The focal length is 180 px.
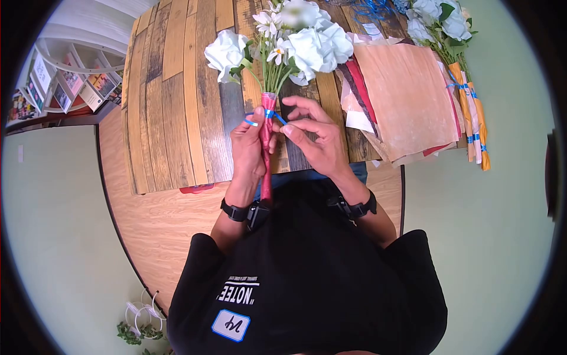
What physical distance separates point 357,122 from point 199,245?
39.1 centimetres

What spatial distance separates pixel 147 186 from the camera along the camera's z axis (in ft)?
1.507

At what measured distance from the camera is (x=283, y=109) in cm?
37.2

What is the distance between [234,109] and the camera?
1.271 feet

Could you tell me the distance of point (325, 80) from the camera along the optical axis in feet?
1.145

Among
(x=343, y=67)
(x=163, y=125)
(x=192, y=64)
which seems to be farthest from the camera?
(x=163, y=125)

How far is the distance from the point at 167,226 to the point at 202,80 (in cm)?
149.1

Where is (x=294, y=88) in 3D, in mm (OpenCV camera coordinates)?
(27, -187, 360)

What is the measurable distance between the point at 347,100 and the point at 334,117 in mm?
47

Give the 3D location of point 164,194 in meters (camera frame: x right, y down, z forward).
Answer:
(-0.998, 0.158, 1.311)

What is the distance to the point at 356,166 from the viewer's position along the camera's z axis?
1.856ft

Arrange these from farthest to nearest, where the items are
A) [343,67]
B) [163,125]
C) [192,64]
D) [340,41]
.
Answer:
[163,125] > [192,64] > [343,67] > [340,41]

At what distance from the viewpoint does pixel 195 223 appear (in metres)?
1.316

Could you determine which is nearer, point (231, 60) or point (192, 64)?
point (231, 60)

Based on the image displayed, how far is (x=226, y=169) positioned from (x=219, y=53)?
0.255 m

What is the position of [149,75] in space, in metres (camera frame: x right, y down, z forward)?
(-0.424, -0.322, 0.404)

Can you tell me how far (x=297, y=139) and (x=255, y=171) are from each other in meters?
0.101

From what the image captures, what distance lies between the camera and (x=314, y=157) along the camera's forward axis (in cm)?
27.7

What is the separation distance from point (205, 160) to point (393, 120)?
446 mm

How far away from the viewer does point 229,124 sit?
0.393m

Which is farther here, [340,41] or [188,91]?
[188,91]

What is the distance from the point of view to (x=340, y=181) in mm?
305

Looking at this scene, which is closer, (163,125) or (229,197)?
(229,197)
